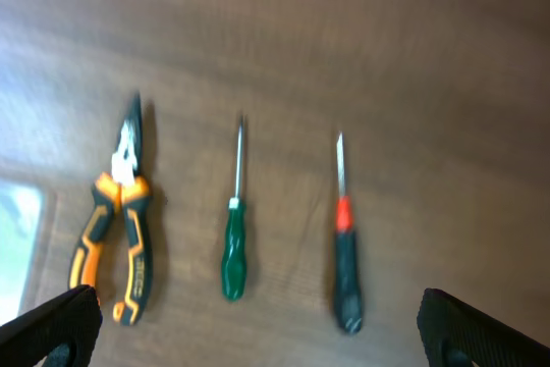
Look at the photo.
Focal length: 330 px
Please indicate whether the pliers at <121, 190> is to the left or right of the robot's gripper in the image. Left.
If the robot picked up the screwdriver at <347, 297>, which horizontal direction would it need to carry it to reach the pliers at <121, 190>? Left.
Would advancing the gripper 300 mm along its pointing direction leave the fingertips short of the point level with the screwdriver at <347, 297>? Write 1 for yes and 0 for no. 0
